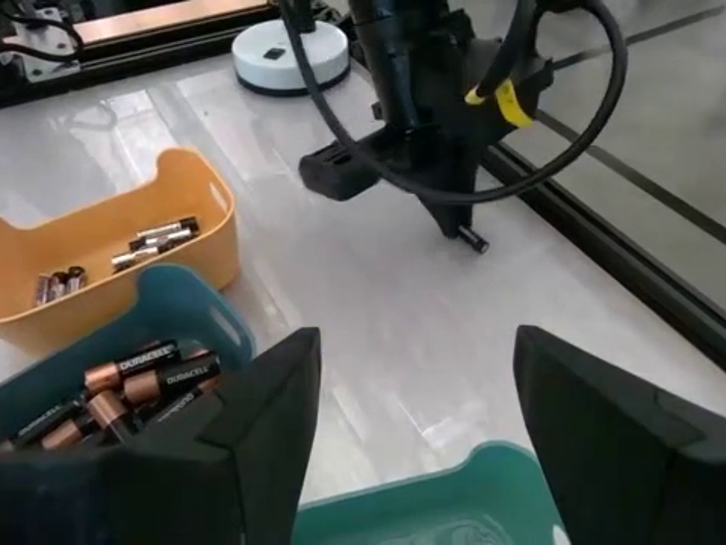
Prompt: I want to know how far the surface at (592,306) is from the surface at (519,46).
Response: Roughly 17.3cm.

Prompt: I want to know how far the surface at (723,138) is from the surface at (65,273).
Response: Roughly 231.0cm.

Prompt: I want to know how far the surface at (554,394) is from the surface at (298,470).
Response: Roughly 4.7cm.

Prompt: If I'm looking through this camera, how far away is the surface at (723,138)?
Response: Approximately 189.8cm.

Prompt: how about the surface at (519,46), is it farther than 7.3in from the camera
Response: yes

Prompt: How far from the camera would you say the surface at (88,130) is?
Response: About 48.4cm from the camera.

